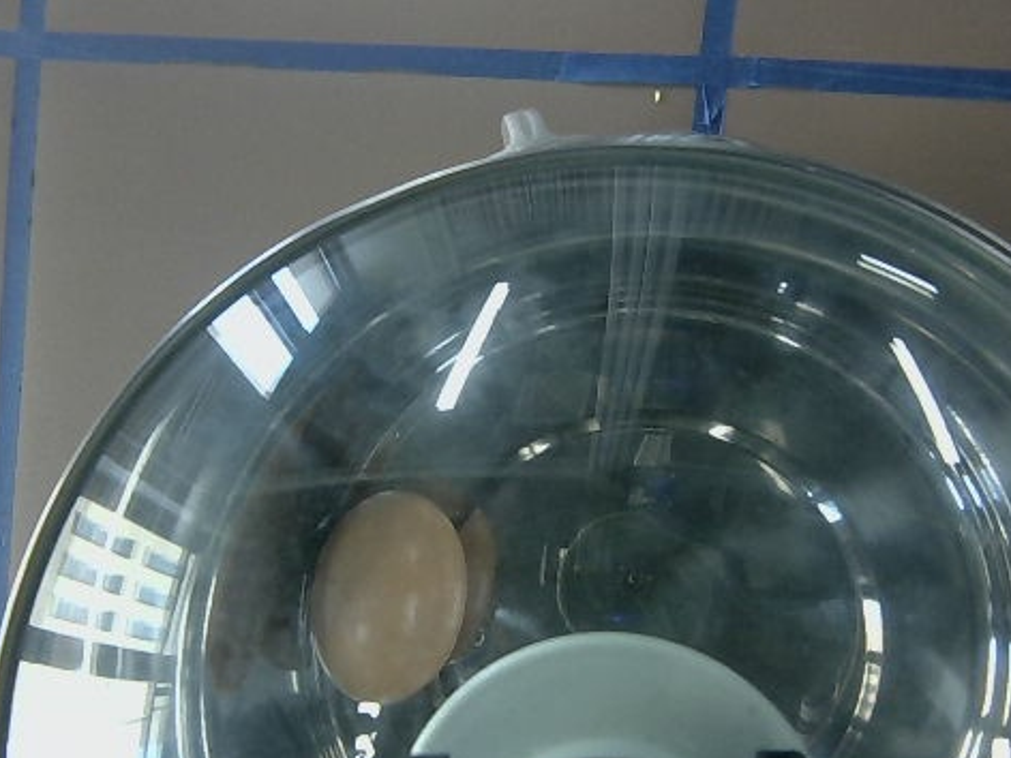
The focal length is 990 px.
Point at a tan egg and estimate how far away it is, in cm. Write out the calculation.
Pixel: (388, 587)
Edge pixels: (388, 491), (388, 701)
Span in the image = 701 - 491 = 210 px
True span ≈ 5.6 cm
Distance from the camera = focal length · true span / span in the image = 990 · 5.6 / 210 = 26.4 cm
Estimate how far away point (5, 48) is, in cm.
35.5
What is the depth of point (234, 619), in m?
0.227
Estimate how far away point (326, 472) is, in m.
0.243
